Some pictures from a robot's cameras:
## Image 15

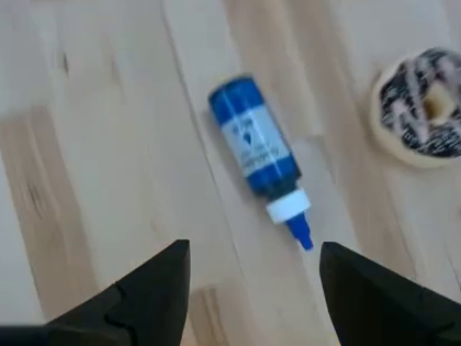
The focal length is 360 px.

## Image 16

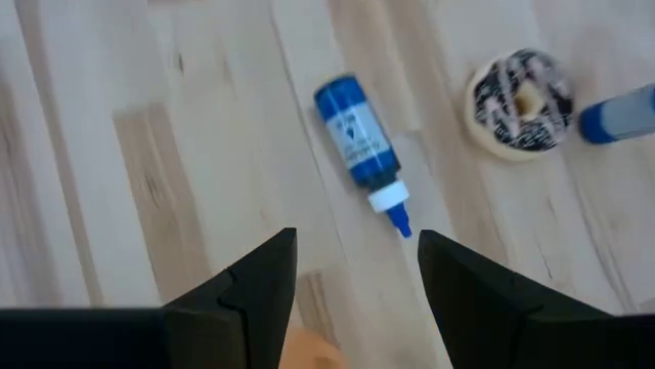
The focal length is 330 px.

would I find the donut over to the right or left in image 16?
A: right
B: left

A

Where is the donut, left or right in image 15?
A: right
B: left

A

